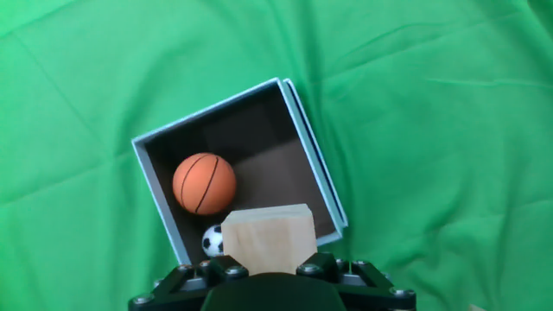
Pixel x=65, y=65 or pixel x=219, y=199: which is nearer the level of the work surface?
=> It's pixel x=65, y=65.
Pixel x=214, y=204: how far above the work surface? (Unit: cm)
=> Its height is 5.1 cm.
